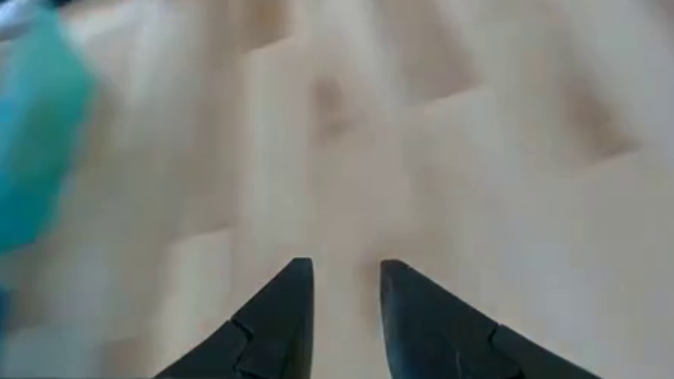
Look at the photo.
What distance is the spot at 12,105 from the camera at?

11.6 inches

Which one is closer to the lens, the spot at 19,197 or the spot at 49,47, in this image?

the spot at 19,197

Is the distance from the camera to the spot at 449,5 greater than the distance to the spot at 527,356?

yes

